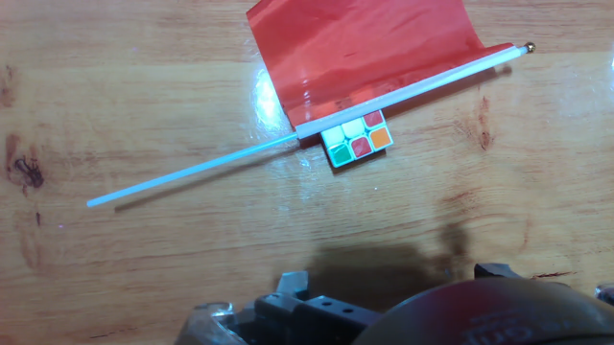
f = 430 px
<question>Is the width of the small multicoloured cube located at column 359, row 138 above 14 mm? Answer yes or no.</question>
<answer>yes</answer>
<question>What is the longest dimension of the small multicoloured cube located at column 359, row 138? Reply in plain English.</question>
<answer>About 55 mm, I think.</answer>
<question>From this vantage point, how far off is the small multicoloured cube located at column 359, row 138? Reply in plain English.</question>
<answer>The camera is 369 mm from the small multicoloured cube located at column 359, row 138.</answer>
